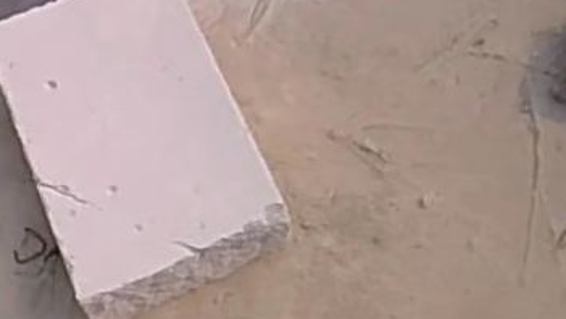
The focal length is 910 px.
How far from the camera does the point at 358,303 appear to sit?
0.86 m

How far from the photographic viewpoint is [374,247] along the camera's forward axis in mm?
878

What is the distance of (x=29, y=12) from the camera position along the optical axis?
3.003 ft

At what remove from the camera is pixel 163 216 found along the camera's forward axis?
32.10 inches

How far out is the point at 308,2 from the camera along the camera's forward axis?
0.99 meters

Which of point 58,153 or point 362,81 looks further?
point 362,81

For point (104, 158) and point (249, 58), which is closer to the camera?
point (104, 158)

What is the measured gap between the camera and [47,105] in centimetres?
87.4

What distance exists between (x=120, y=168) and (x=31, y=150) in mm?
91

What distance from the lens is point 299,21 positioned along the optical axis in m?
0.98

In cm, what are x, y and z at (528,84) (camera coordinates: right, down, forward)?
(25.3, -7.7, 93.7)

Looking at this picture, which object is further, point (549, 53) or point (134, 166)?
point (549, 53)

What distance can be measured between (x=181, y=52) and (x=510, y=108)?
34.0 cm

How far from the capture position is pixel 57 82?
2.894 ft

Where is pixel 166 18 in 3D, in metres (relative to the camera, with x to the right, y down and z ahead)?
(-0.117, -0.142, 0.906)

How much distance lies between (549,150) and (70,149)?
0.47 meters

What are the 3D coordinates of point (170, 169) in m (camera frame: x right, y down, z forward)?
(-0.104, 0.010, 0.834)

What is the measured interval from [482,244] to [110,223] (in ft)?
1.14

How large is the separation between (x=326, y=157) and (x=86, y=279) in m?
0.27

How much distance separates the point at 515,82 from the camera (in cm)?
94.0

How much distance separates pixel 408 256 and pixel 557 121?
21.3 cm
